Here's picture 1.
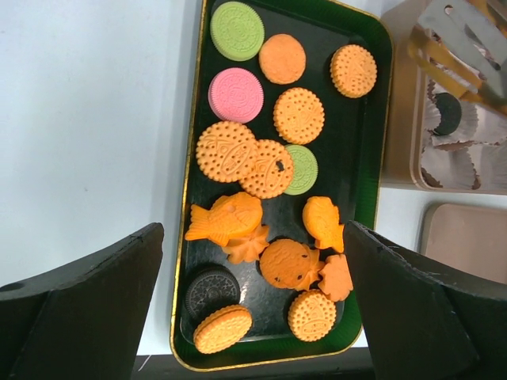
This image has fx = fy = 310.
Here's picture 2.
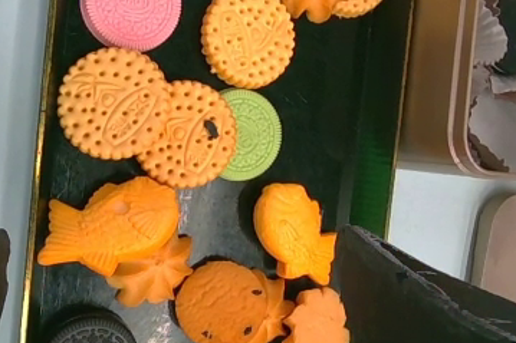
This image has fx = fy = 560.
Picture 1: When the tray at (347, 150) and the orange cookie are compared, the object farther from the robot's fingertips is the tray.
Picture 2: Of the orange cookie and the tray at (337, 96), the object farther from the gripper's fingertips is the tray.
